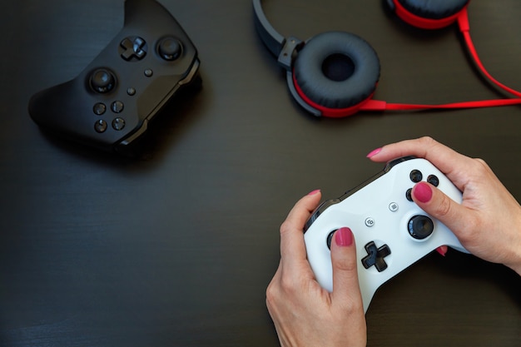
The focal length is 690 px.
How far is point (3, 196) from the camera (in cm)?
63.0
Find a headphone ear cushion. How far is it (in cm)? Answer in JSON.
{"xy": [336, 70], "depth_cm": 66.3}
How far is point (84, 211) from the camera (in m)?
0.63
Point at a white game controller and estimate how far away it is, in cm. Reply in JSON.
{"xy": [380, 225], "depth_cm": 57.7}
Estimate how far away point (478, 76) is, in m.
0.67
